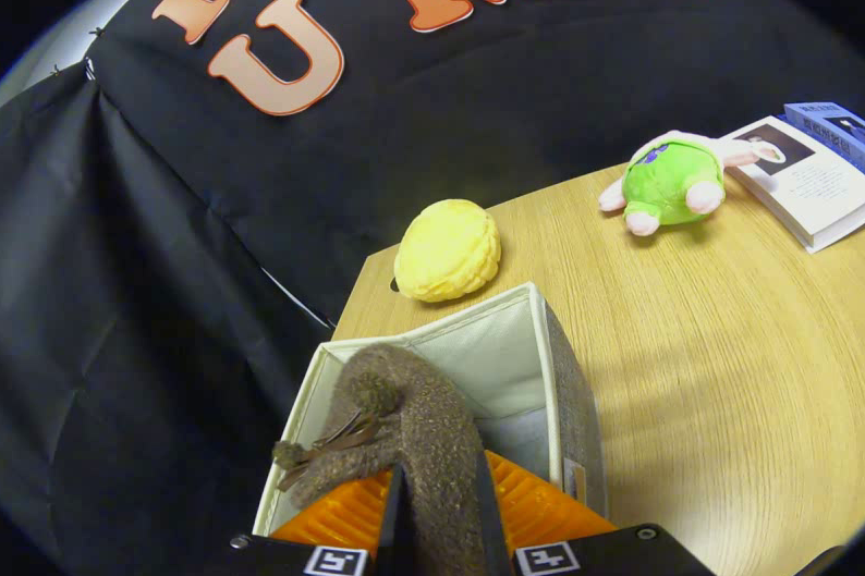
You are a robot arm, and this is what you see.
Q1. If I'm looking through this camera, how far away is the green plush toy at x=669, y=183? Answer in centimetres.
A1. roughly 31.1 centimetres

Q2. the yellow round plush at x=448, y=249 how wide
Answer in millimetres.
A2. roughly 141 millimetres

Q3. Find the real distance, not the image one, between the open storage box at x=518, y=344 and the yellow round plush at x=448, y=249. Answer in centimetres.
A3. roughly 24.9 centimetres

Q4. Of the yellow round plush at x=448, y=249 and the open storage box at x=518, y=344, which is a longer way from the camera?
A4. the yellow round plush

